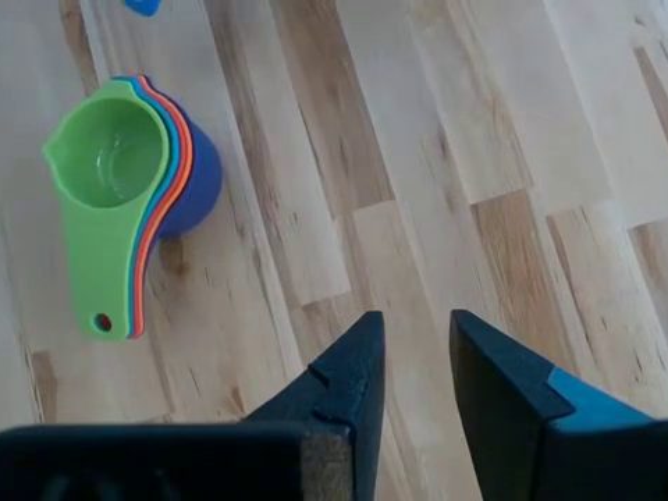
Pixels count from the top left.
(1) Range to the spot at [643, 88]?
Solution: 27.3 centimeters.
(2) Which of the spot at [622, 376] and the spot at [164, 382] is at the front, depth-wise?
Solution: The spot at [622, 376].
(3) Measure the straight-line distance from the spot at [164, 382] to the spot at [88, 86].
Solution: 21.4 centimeters.
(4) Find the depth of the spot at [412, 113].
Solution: 29.7 centimeters.
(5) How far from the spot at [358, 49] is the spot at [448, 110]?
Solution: 7.6 centimeters.
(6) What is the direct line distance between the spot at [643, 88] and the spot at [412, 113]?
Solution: 15.1 centimeters.
